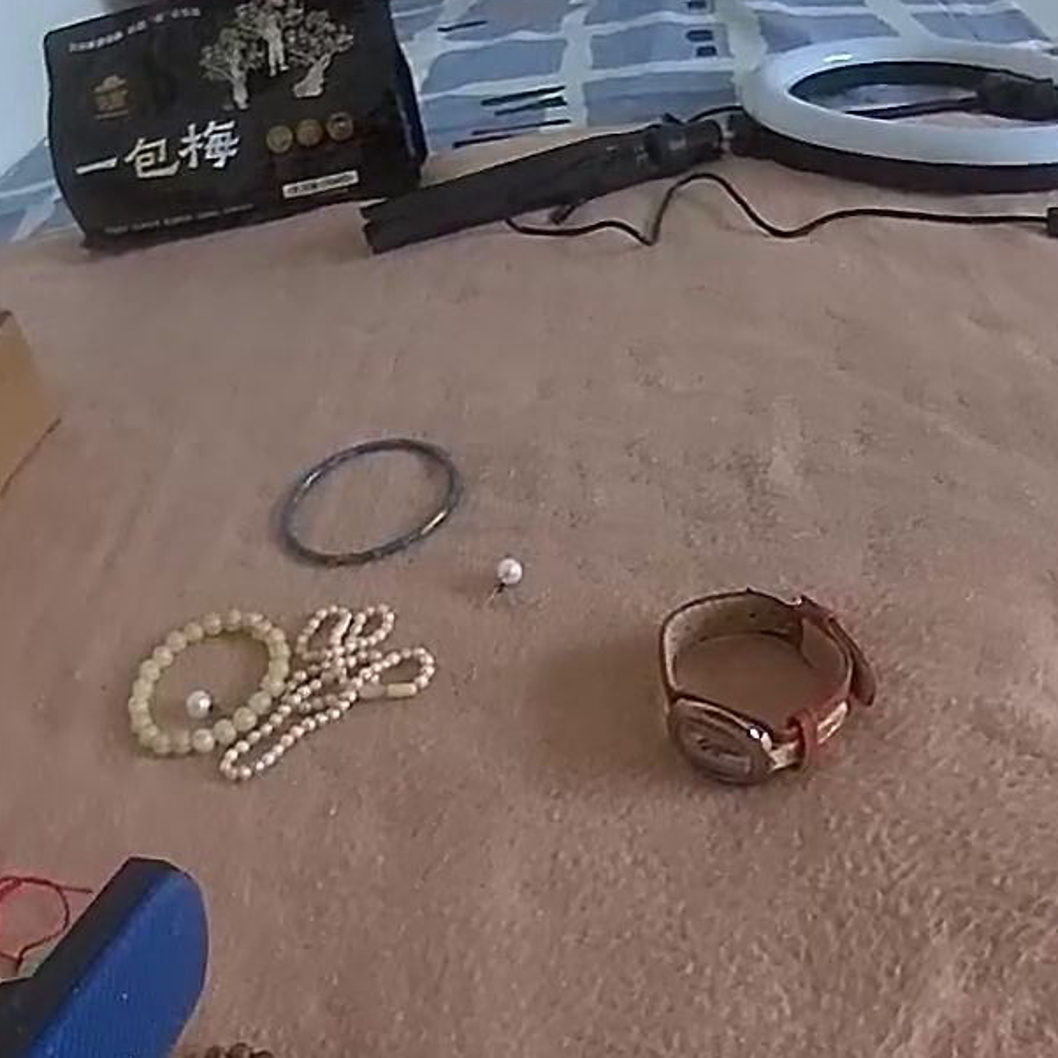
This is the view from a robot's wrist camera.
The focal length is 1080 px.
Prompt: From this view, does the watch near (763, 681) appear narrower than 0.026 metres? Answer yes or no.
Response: No

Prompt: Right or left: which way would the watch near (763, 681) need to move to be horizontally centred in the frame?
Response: left

